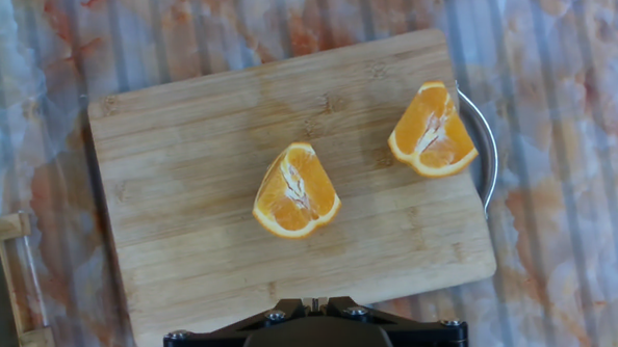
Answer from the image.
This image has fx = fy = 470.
Query: Checking: how far is the orange at pixel (297, 191) from my camera right now? Answer in a sentence.
Result: I'd estimate 39.3 cm.
Query: How far are the orange at pixel (297, 191) and the pale wooden slatted rack at pixel (4, 290) from each other? Tell me briefly.
Result: Straight line: 28.9 cm.
Query: Estimate how far from the lens the pale wooden slatted rack at pixel (4, 290) is. Tell me briefly.
Result: Approximately 43.8 cm.
